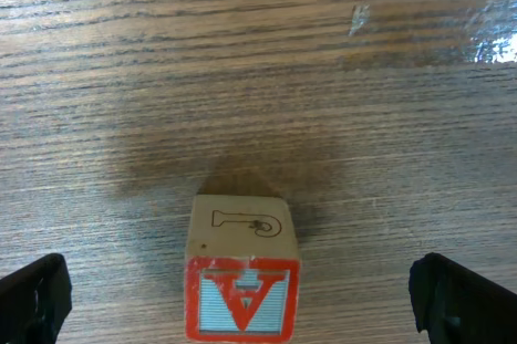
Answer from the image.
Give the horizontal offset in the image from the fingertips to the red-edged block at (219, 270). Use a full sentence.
Seen from the wrist camera, the red-edged block is offset from the fingertips by 0.006 m left.
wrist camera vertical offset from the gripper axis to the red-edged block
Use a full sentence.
In the tool frame, the up-or-down offset from the tool line to the red-edged block is 0.005 m up.
